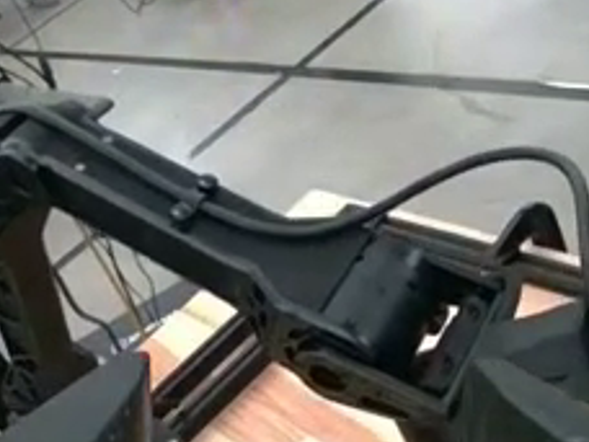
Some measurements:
How far is the spot at column 362, row 324 from me, looking through this camera?
(a) 3 inches
(b) 5 inches
(c) 14 inches
(d) 8 inches
-> c
Estimate depth: the spot at column 231, row 417.
(a) 31 inches
(b) 19 inches
-> a
Given the spot at column 223, row 112 and the spot at column 466, row 200, return the one closer to the camera.
(a) the spot at column 466, row 200
(b) the spot at column 223, row 112
-> a
If I'm looking through this camera, how far away is the spot at column 388, row 143?
(a) 113 inches
(b) 77 inches
(c) 239 inches
(d) 164 inches
-> a
What depth does the camera see the spot at column 9, row 213 at?
(a) 59 inches
(b) 10 inches
(c) 32 inches
(d) 18 inches
-> d
For this image, is the spot at column 303, row 257 less than 30 inches away from the camera?
(a) No
(b) Yes
-> b
